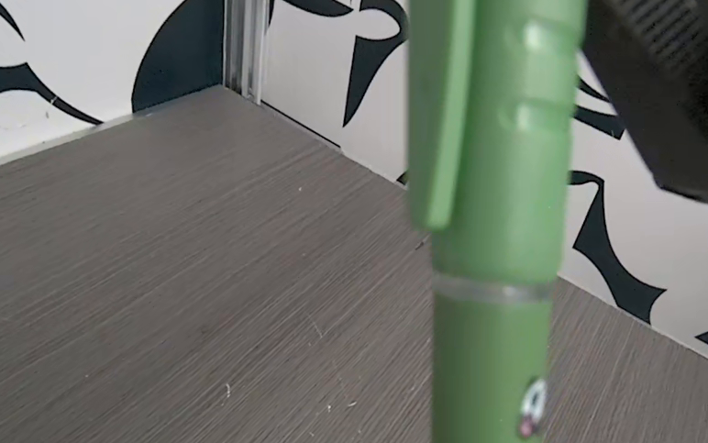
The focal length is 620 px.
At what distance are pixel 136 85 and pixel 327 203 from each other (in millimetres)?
256

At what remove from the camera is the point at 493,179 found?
0.181ft

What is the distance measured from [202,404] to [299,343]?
3.57 inches

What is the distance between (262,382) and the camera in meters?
0.465

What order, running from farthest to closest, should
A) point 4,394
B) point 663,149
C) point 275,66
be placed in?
point 275,66 > point 4,394 > point 663,149

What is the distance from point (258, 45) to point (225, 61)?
4.7cm

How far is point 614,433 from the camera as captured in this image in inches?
18.53

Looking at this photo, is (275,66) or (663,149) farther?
(275,66)

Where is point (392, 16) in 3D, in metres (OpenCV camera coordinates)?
(0.052, -0.208, 0.726)

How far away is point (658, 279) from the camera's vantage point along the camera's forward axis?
63.6 centimetres

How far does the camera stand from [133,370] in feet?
1.503

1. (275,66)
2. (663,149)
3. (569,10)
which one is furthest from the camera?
(275,66)

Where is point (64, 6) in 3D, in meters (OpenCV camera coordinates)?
(-0.258, -0.178, 0.662)

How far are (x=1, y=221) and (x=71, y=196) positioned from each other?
0.194 feet

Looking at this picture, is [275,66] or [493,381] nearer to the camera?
[493,381]

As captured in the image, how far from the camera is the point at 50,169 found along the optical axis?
63.0 cm

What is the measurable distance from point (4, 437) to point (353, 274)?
28.7 cm

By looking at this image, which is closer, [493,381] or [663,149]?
[493,381]

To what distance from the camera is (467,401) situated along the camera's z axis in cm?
5.8

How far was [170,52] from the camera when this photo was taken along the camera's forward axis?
778 mm

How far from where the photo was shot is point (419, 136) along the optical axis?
2.27 inches

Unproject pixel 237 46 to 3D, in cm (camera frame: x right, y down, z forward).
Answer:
(-13.3, -19.6, 84.0)

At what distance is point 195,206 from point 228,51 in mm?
291
